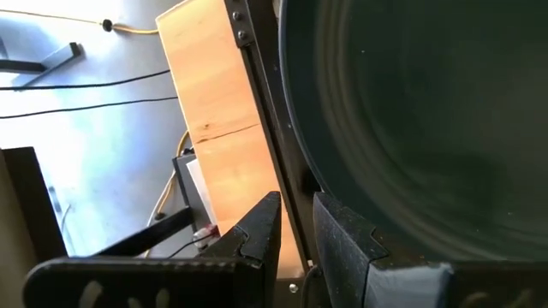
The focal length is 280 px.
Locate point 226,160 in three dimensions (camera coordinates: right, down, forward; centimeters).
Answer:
(-6.1, 0.5, 34.7)

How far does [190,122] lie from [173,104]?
122.7cm

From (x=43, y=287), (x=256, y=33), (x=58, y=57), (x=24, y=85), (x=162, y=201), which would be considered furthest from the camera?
(x=24, y=85)

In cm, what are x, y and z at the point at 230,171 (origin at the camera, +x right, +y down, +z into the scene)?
(-5.6, 1.9, 34.7)

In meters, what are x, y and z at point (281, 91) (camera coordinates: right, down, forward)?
(0.006, -0.070, 0.298)

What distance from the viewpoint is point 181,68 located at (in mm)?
349

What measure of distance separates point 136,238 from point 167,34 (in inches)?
38.42

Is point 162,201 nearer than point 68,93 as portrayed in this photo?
Yes

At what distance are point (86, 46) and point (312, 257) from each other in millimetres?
1982

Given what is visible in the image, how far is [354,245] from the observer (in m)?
0.067

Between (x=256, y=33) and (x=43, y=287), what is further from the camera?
(x=256, y=33)

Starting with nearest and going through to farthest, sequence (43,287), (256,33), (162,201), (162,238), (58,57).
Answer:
(43,287), (256,33), (162,238), (162,201), (58,57)

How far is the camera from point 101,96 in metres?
1.698

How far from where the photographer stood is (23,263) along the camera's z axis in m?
0.315

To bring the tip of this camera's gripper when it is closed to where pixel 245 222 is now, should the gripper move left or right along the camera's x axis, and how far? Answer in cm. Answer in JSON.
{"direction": "left", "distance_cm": 1.9}

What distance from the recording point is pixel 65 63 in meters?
1.781

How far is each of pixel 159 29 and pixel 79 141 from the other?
6.312 ft

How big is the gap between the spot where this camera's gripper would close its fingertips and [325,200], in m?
0.017

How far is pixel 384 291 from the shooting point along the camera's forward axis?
5.4 centimetres

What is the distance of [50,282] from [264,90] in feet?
0.917

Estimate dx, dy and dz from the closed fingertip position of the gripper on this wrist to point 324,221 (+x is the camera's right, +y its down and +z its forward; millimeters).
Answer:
(5, 1, -22)

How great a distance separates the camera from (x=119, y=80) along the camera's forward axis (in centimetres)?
161.5

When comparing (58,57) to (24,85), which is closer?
(58,57)

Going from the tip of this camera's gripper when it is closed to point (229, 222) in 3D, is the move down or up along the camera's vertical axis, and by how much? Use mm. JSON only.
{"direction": "down", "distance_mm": 68}

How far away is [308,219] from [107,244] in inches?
83.33

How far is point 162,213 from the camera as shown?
1611mm

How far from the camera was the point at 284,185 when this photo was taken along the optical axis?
1.017ft
